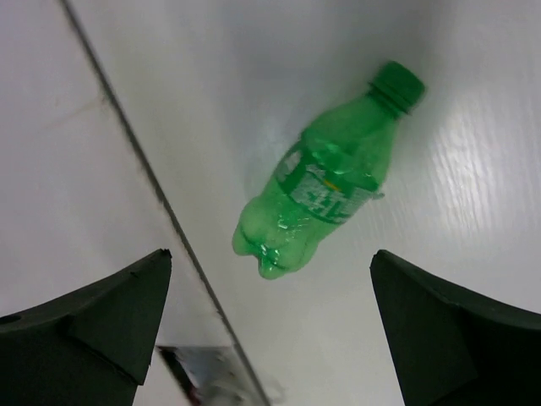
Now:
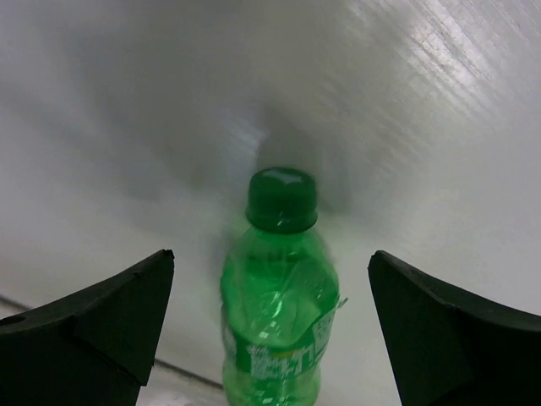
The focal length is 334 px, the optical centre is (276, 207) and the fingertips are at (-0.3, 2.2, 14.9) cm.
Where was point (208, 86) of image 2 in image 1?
out of view
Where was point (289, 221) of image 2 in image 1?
[399, 93]
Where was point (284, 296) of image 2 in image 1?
[359, 145]
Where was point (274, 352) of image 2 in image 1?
[326, 178]
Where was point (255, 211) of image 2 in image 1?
[380, 77]
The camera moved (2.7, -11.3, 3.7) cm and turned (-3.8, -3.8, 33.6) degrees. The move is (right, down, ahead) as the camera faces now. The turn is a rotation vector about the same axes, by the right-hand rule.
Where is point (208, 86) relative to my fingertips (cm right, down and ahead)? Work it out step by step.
Match in image 1: out of view, so can't triangulate
Depth by eye ≈ 13.4 cm
Right of the camera = (x − centre x) × depth ÷ focal length = (208 − 276) × 13.4 ÷ 334 = -2.7 cm
Down from the camera = (y − centre y) × depth ÷ focal length = (86 − 207) × 13.4 ÷ 334 = -4.9 cm
From the fingertips = (right, down, depth) − fingertips = (-2.7, -4.9, 13.4) − (-0.3, 2.2, 14.9) = (-2.4, -7.1, -1.5) cm
Would closing now pinch that exact spot? no
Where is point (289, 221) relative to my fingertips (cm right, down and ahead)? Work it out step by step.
Match in image 1: (399, 93)
Lens distortion: small
With the camera's turn undone = (399, 93) rotated by (3.8, 3.8, -33.6) degrees = (332, 8)
Shift in y = 8 − 221 = -213 px
Pixels from centre = 8 − 207 = -199 px
Depth = (focal length × move down − pixels from centre × move ahead) ÷ shift = (334 × (-11.3) − (-199) × 3.7) ÷ (-213) = (-3774.2 − (-736.3)) ÷ (-213) = -3037.9 ÷ (-213) = 14.3 cm
Right of the camera = (x − centre x) × depth ÷ focal length = (289 − 276) × 14.3 ÷ 334 = 0.6 cm
Down from the camera = (y − centre y) × depth ÷ focal length = (221 − 207) × 14.3 ÷ 334 = 0.6 cm
From the fingertips = (right, down, depth) − fingertips = (0.6, 0.6, 14.3) − (-0.3, 2.2, 14.9) = (0.9, -1.6, -0.6) cm
Would closing now pinch that exact spot? maybe
